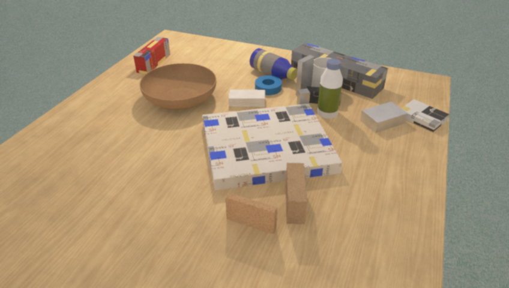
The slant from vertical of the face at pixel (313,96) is 0°.
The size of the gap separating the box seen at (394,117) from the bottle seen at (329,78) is 5.3 cm.
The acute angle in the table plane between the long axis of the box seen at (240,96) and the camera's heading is 89°.
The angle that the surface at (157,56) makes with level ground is 90°.
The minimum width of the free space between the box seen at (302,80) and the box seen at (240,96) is 7.9 cm.
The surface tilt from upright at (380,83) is 0°.
